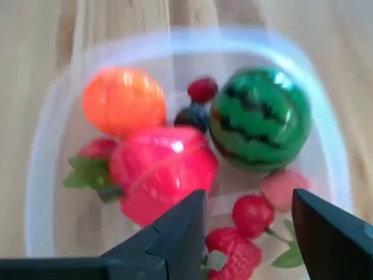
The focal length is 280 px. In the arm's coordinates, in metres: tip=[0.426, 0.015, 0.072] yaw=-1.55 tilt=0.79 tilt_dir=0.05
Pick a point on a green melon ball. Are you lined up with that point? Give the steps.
Green melon ball: pixel (259, 119)
Spot straight below the gripper: (246, 225)
Gap right in the image ≈ 0.007 m
Gap up in the image ≈ 0.045 m
Image right, in the arm's axes = (cos(yaw), sin(yaw)) = (cos(-1.55), sin(-1.55)) = (0.021, -1.000)
Image up, in the arm's axes = (-sin(yaw), cos(yaw)) = (1.000, 0.021)
Move = gap right * image right + gap up * image up = 0.007 * (0.021, -1.000) + 0.045 * (1.000, 0.021) = (0.045, -0.006) m
Target = tip + move = (0.426, 0.015) + (0.045, -0.006) = (0.471, 0.009) m
Distance to move = sqrt(0.045^2 + (-0.006)^2) = 0.045 m
Lined up (within 0.02 m)? 0.045 >= 0.02, so no
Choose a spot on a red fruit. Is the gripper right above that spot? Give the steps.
Red fruit: pixel (162, 170)
Spot straight below the gripper: (246, 225)
Gap right in the image ≈ -0.043 m
Gap up in the image ≈ 0.022 m
Image right, in the arm's axes = (cos(yaw), sin(yaw)) = (cos(-1.55), sin(-1.55)) = (0.021, -1.000)
Image up, in the arm's axes = (-sin(yaw), cos(yaw)) = (1.000, 0.021)
Move = gap right * image right + gap up * image up = -0.043 * (0.021, -1.000) + 0.022 * (1.000, 0.021) = (0.021, 0.043) m
Target = tip + move = (0.426, 0.015) + (0.021, 0.043) = (0.447, 0.058) m
Distance to move = sqrt(0.021^2 + 0.043^2) = 0.048 m
Lined up (within 0.02 m)? 0.048 >= 0.02, so no
